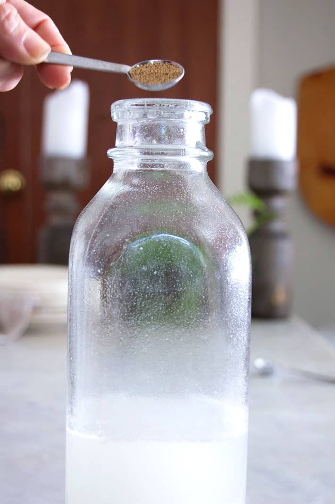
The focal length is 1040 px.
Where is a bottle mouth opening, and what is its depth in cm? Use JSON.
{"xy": [161, 109], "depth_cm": 55.5}
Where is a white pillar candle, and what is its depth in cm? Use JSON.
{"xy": [66, 121], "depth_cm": 157.4}
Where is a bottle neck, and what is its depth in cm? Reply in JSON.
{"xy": [160, 145], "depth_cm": 55.9}
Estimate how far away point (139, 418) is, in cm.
55.6
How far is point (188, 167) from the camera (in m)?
0.572
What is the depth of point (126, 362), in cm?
56.4
